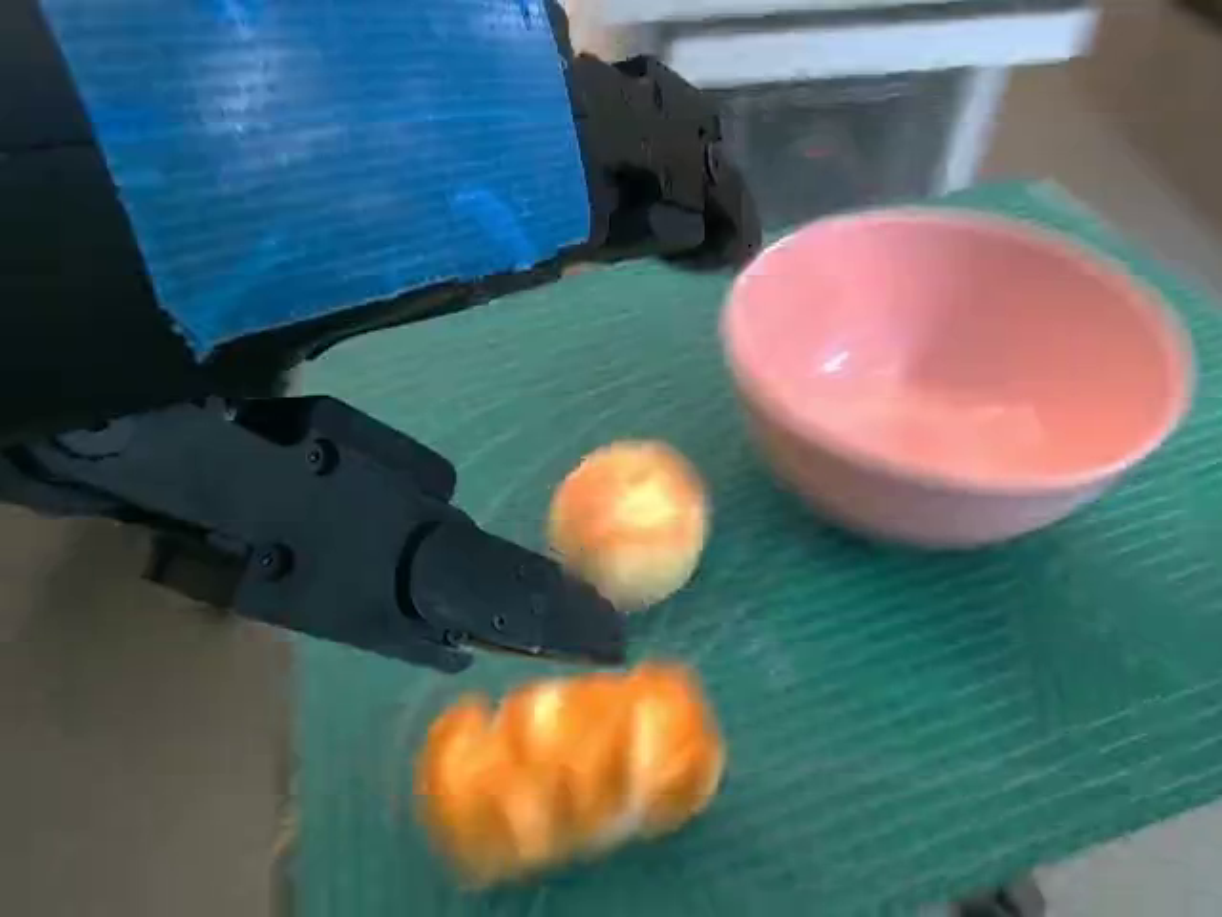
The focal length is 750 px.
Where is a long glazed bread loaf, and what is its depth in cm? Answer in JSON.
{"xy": [587, 763], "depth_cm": 26.1}
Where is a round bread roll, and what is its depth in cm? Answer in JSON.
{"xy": [631, 511], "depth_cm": 34.2}
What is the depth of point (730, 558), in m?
0.381
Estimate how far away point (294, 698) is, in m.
0.340
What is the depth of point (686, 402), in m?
0.465
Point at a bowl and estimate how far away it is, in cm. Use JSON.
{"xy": [951, 377], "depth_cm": 41.3}
